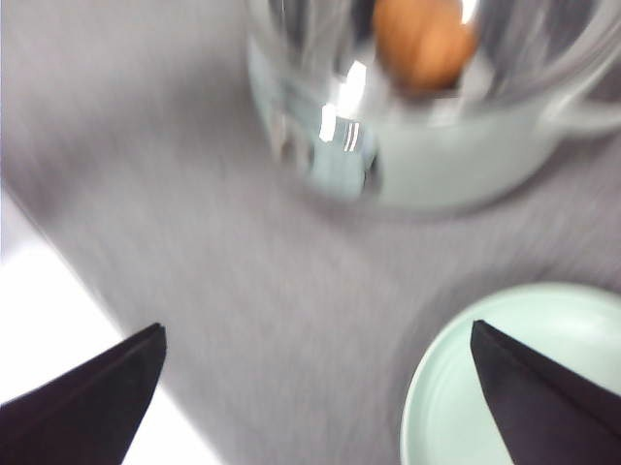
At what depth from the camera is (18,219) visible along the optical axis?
0.421 m

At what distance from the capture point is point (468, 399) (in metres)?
0.295

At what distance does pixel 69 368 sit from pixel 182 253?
0.413 ft

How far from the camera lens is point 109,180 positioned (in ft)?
1.389

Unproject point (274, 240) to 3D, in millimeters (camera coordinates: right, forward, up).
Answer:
(-38, 372, -8)

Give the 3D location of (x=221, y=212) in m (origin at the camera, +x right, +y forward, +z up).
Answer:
(-0.087, 0.390, 0.017)

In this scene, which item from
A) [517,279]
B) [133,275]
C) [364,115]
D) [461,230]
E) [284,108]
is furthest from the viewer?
[133,275]

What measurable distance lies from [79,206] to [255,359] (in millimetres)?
230

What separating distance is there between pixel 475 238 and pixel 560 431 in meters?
0.283

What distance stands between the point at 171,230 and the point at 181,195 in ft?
0.115

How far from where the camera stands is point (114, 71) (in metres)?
0.481

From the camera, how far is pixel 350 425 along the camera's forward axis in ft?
1.004

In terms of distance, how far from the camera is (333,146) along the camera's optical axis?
27.0 centimetres

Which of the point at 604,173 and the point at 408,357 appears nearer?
the point at 408,357

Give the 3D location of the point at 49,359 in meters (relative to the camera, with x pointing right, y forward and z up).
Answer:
(-0.220, 0.359, -0.105)

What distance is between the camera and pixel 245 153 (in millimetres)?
412

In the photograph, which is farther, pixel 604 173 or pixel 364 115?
pixel 604 173

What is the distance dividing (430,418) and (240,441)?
0.439ft

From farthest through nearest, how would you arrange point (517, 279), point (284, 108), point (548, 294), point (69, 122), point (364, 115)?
1. point (69, 122)
2. point (517, 279)
3. point (548, 294)
4. point (284, 108)
5. point (364, 115)

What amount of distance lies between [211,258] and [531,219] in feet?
0.862

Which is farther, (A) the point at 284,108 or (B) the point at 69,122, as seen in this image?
(B) the point at 69,122

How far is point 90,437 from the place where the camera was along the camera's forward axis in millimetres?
81

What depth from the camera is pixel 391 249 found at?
1.159ft
